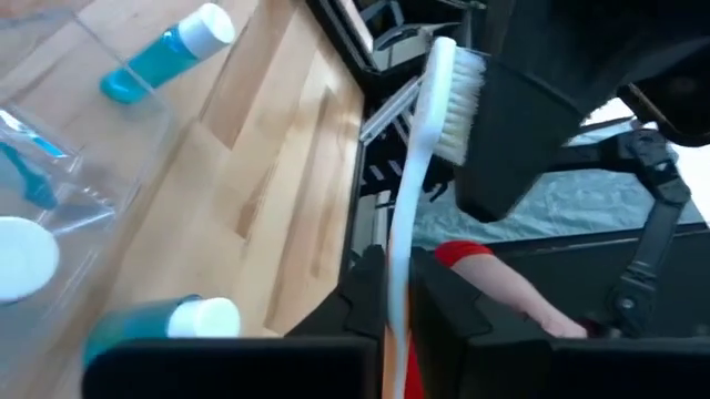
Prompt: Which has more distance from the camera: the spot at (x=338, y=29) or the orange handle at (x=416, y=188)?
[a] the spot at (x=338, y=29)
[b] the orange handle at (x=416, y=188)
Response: a

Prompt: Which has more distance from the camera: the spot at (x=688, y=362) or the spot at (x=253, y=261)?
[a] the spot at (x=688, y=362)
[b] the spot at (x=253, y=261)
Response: b

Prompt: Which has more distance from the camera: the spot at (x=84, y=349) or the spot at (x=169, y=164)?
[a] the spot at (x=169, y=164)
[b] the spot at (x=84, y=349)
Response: a

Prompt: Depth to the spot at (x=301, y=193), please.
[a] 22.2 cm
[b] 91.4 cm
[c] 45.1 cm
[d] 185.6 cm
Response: c

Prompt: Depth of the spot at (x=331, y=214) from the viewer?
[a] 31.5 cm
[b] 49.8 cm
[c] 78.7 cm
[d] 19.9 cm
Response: b

